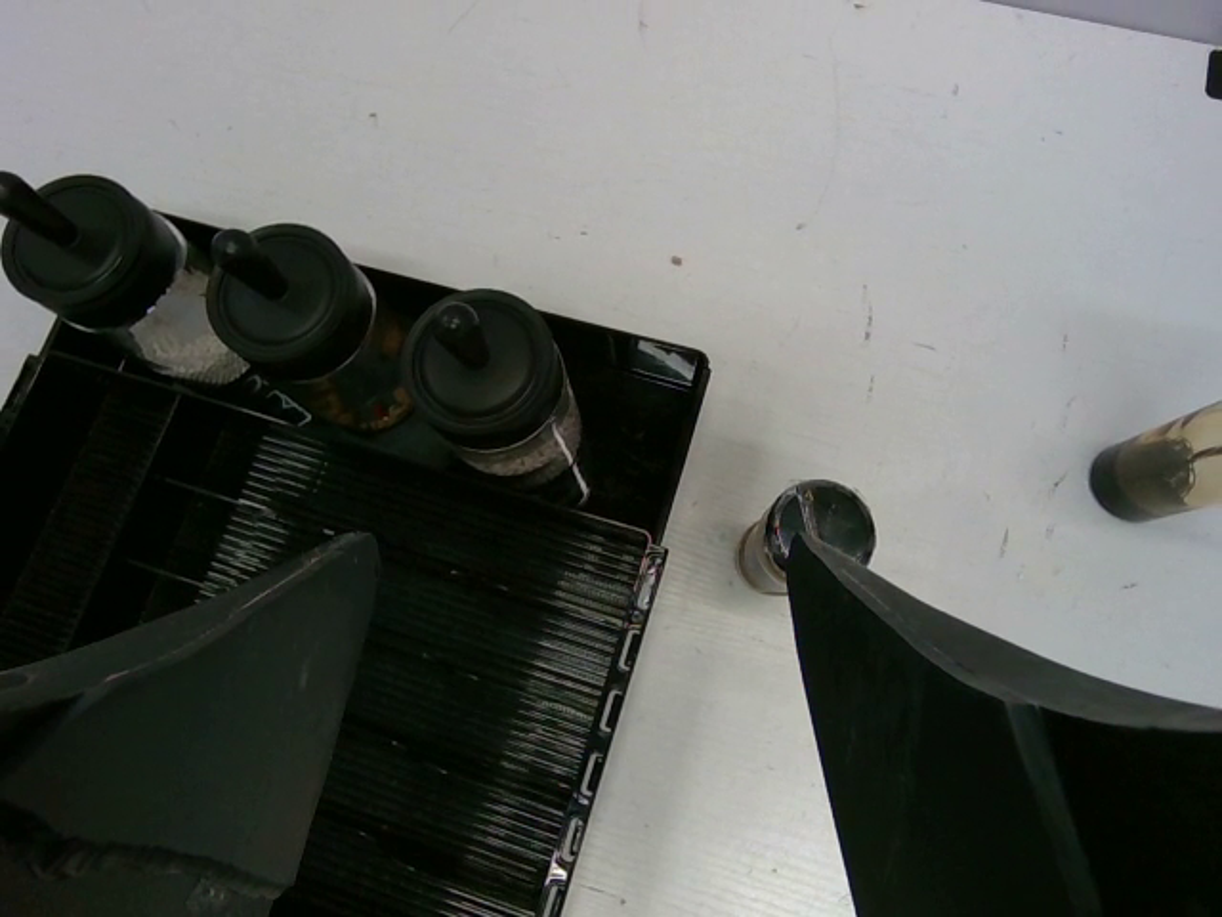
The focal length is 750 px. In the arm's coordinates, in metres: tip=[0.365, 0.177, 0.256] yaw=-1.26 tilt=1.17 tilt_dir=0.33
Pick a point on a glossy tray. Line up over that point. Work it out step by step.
Glossy tray: pixel (478, 650)
Spot straight below the gripper: (620, 623)
Error right in the picture ≈ -0.073 m
Error up in the picture ≈ -0.010 m
Picture right, in the arm's axes = (cos(yaw), sin(yaw)) = (cos(-1.26), sin(-1.26)) = (0.306, -0.952)
Picture up, in the arm's axes = (-sin(yaw), cos(yaw)) = (0.952, 0.306)
Move = error right × picture right + error up × picture up = -0.073 × (0.306, -0.952) + (-0.010) × (0.952, 0.306) = (-0.032, 0.066) m
Target = tip + move = (0.365, 0.177) + (-0.032, 0.066) = (0.333, 0.243) m
Distance to move = √((-0.032)² + 0.066²) = 0.073 m
Lined up before the move (within 0.02 m)? 0.073 ≥ 0.02, so no
